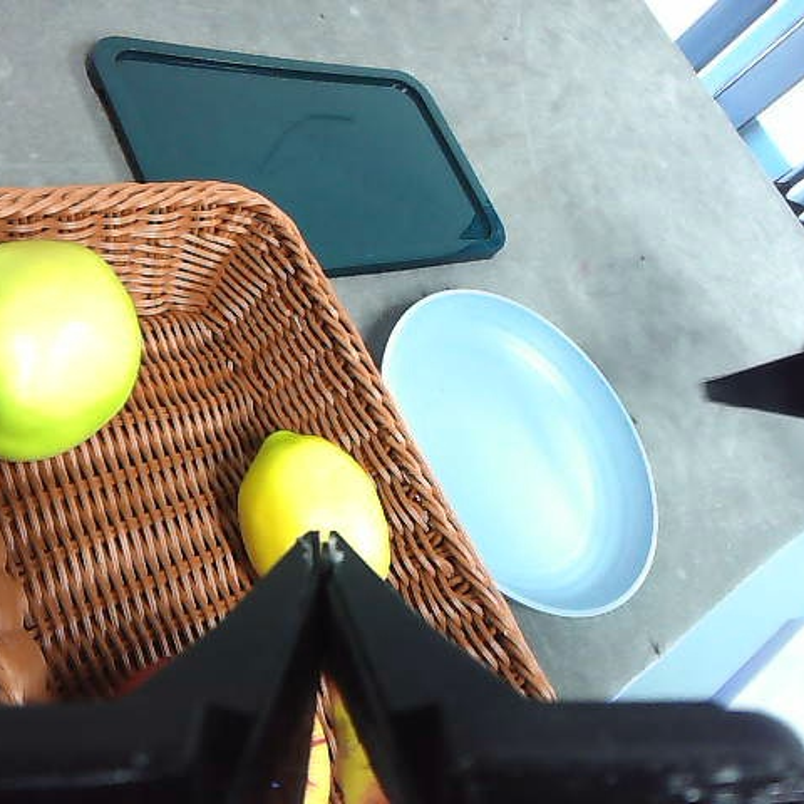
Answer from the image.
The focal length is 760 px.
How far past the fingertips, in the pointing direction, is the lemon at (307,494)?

Approx. 15.8 cm

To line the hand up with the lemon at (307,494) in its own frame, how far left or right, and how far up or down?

Left by 0.7 cm / down by 6.5 cm

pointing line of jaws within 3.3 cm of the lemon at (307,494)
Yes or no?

No

